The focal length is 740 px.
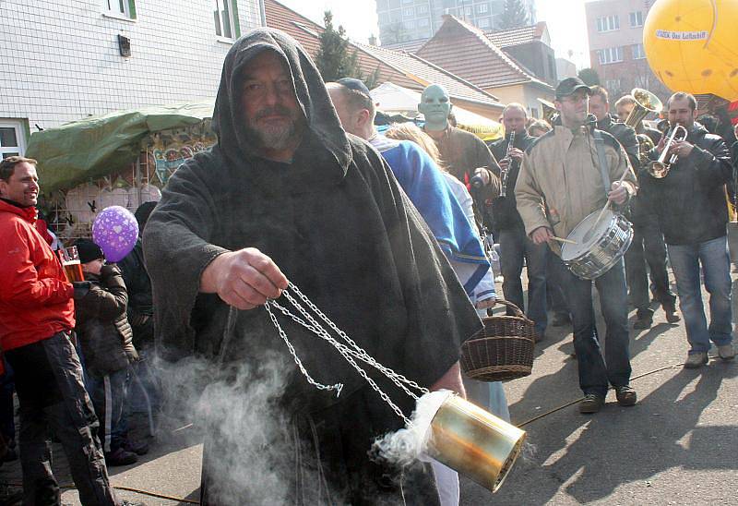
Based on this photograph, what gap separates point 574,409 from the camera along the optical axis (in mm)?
5188

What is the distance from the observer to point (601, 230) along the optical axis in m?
4.74

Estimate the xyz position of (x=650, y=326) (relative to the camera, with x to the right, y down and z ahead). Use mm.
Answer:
(2763, 719, 7238)

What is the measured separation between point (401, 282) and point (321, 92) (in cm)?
62

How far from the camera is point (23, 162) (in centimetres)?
441

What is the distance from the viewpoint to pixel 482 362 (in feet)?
11.8

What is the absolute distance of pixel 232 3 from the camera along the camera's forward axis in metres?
12.6

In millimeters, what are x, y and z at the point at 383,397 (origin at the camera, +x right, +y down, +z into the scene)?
(40, 405, 2072)

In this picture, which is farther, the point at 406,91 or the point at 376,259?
the point at 406,91

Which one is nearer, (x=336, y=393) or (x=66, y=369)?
(x=336, y=393)

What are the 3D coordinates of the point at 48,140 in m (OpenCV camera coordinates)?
(-3.15, -1.10, 7.25)

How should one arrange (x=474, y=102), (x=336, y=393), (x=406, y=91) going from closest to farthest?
(x=336, y=393), (x=406, y=91), (x=474, y=102)

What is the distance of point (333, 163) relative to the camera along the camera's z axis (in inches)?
84.5

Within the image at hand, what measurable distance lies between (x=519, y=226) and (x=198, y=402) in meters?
5.46

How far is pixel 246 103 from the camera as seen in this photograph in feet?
6.99

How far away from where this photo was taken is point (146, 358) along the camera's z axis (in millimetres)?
5684

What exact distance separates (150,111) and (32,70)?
2.84 metres

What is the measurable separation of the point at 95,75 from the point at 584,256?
7.49 meters

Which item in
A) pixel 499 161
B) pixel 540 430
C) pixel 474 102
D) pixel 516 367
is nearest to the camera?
pixel 516 367

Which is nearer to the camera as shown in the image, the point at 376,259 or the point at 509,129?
the point at 376,259

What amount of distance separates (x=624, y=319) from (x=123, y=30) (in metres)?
8.08

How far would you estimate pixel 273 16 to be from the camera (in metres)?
23.7

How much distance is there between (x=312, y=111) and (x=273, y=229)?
377 millimetres
